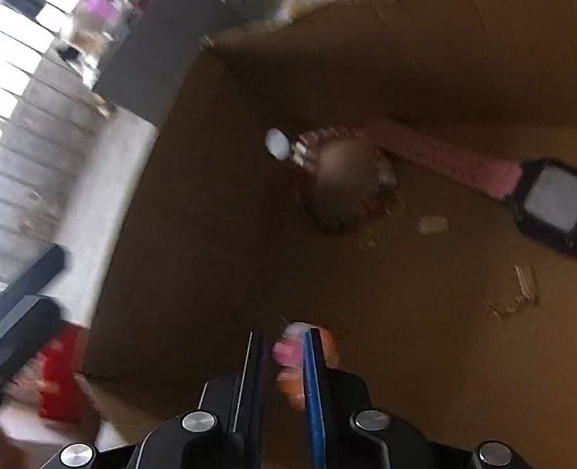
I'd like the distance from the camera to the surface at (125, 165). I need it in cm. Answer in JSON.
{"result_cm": 165.4}
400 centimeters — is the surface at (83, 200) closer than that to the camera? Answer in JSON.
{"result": true}
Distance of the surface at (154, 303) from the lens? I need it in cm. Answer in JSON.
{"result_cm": 22.2}
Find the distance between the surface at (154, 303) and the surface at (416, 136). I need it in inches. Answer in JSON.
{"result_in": 7.2}
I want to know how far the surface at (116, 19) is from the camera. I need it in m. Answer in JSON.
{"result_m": 1.186}
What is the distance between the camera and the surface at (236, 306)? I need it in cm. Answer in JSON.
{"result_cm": 26.7}
